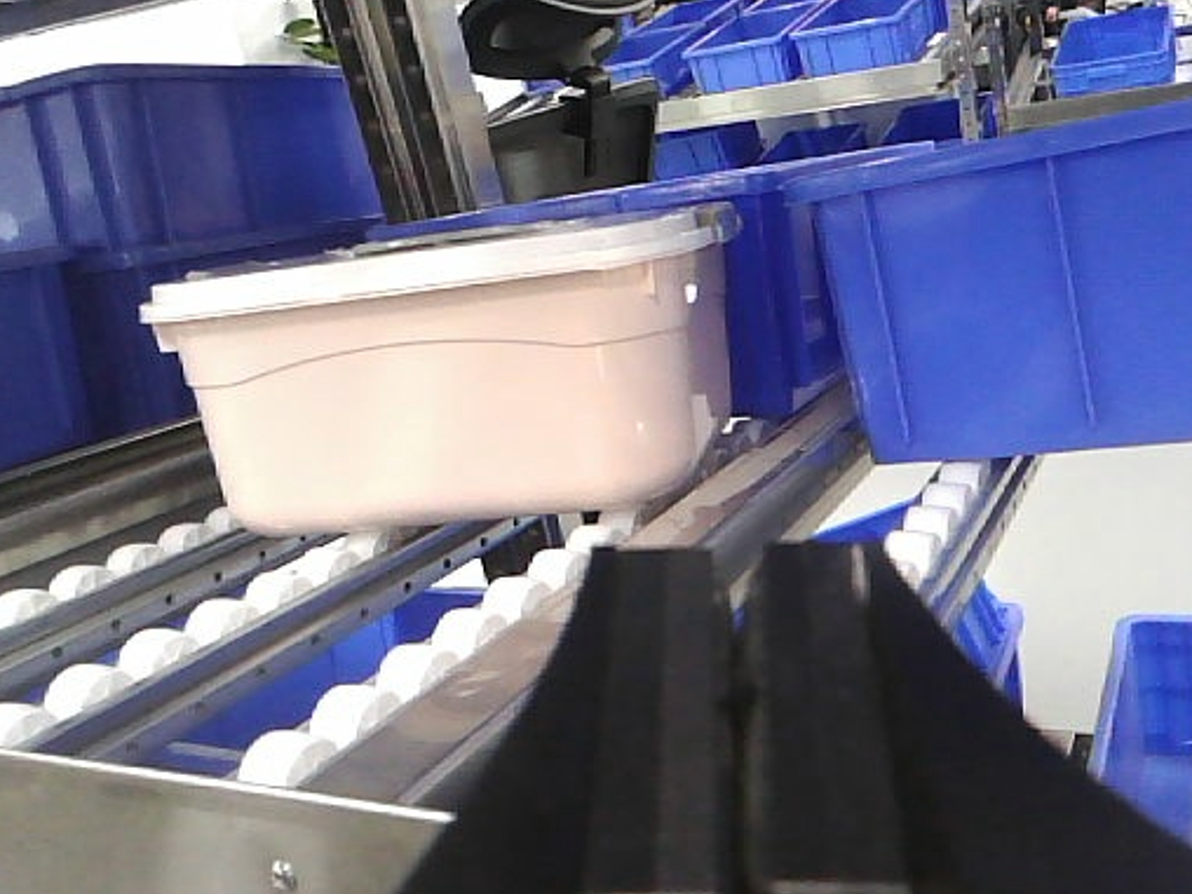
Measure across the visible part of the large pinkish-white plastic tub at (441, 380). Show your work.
Physical size ≈ 29.0 cm
Endpoints: (201, 406), (726, 350)
Size in the image = √((726 − 201)² + (406 − 350)²) = 528 px
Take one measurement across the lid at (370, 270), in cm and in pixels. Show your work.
Physical size ≈ 31.8 cm
Endpoints: (153, 298), (737, 224)
Size in the image = √((737 − 153)² + (298 − 224)²) = 589 px
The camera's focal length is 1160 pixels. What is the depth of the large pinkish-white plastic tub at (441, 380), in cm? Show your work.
Depth = focal length × physical size / size in the image = 1160 × 29.0 / 528 = 63.7 cm
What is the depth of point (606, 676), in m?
0.096
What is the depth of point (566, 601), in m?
0.505
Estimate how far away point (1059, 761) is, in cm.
8.3
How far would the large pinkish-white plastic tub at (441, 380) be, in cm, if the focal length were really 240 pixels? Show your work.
Depth = focal length × physical size / size in the image = 240 × 29.0 / 528 = 13.2 cm
